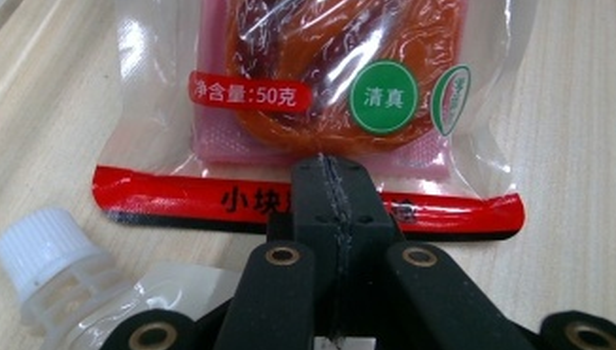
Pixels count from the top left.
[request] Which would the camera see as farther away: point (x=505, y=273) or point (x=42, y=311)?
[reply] point (x=505, y=273)
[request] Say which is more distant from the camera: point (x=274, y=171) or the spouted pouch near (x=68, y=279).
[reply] point (x=274, y=171)
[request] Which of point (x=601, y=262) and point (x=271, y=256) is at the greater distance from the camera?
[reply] point (x=601, y=262)
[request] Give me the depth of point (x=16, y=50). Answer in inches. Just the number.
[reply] 4.7
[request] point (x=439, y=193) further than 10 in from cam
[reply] no
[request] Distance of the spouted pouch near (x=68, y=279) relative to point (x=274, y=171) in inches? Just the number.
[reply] 2.1
